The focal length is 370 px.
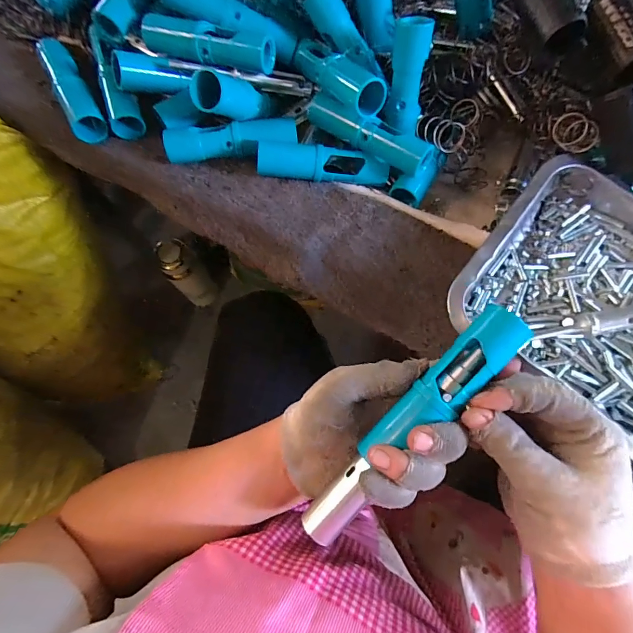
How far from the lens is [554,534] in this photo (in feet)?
0.640

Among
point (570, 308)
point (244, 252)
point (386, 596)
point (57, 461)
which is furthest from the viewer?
point (57, 461)

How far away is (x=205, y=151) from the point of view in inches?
13.38

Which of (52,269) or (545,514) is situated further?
(52,269)

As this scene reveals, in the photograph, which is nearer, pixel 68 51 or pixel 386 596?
pixel 386 596

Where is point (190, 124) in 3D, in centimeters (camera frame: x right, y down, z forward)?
(-12.0, -18.3, 35.4)

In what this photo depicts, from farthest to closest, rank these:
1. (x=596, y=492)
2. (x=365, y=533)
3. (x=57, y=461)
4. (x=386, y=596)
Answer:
(x=57, y=461), (x=365, y=533), (x=386, y=596), (x=596, y=492)

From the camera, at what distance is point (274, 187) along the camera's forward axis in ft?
1.147

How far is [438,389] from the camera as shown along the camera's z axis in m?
0.214

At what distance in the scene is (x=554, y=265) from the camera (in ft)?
1.012

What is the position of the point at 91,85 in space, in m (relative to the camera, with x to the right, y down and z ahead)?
(-0.217, -0.223, 0.359)

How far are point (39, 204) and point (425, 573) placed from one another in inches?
25.30

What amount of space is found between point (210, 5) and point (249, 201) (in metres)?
0.171

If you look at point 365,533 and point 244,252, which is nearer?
point 244,252

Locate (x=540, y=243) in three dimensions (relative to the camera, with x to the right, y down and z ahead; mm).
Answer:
(189, -61, 314)

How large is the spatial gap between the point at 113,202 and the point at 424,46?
2.358 ft

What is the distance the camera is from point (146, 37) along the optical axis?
0.337m

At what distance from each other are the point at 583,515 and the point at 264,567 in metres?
0.180

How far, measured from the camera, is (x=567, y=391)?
0.673 feet

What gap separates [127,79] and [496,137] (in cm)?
36.3

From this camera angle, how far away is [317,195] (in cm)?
34.7

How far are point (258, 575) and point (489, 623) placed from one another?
304 millimetres

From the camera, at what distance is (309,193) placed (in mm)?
347
